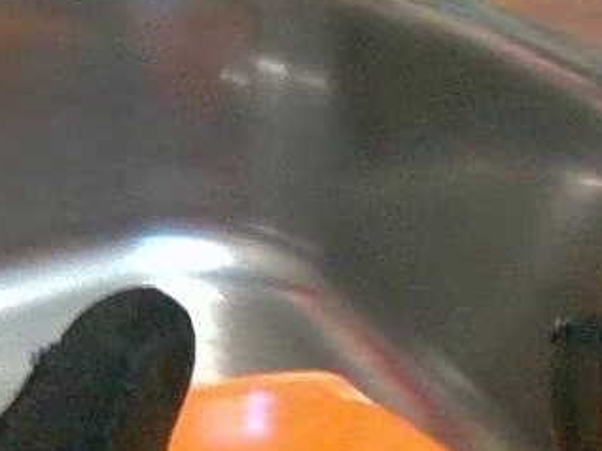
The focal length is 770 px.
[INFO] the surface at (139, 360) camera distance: 8 cm.
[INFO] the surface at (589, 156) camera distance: 26 cm.
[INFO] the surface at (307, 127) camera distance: 35 cm.
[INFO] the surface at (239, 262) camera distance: 38 cm.
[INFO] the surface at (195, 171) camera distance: 36 cm.
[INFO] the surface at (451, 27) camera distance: 30 cm.
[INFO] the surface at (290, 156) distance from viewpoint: 35 cm.
